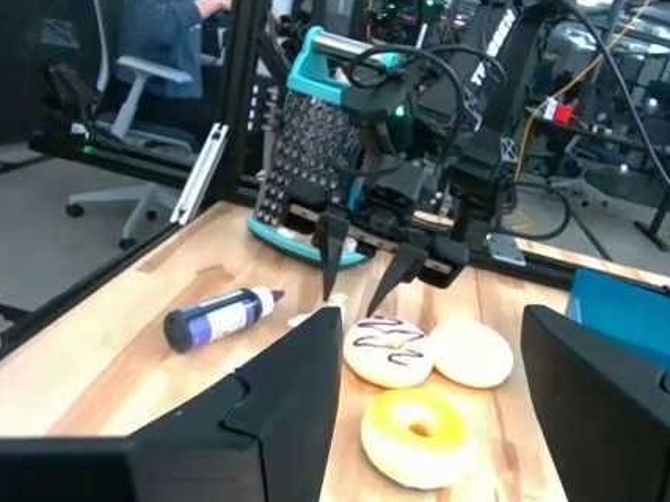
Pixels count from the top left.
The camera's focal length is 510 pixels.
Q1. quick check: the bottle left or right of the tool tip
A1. Hmm, left.

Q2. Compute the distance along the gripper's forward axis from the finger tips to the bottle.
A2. About 26.4 centimetres along the axis.

